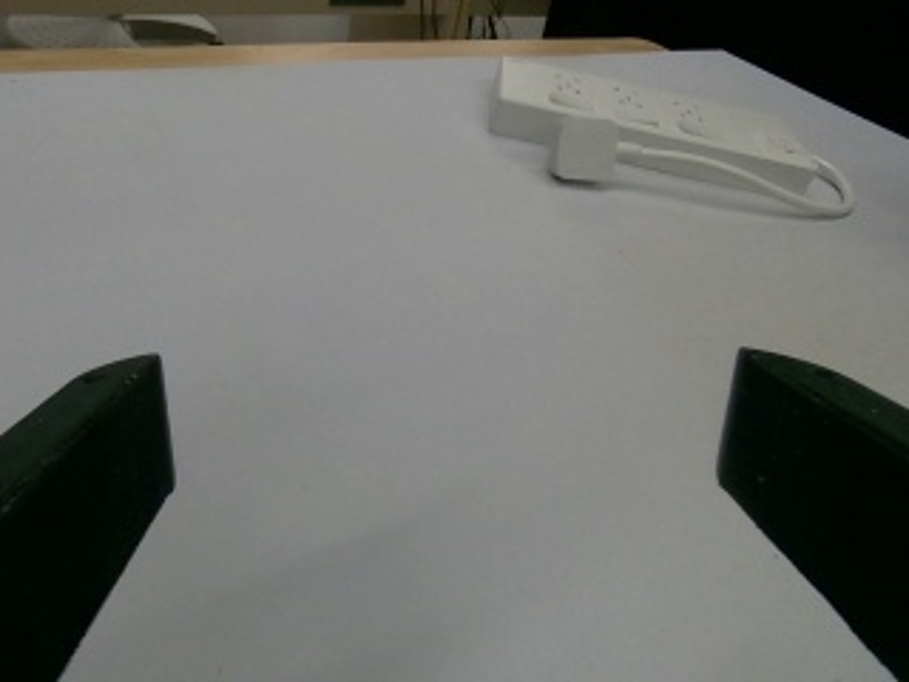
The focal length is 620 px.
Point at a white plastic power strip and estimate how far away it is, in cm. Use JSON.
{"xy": [666, 120], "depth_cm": 41.3}
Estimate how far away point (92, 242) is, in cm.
26.8
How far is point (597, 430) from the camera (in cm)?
23.1
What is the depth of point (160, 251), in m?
0.271
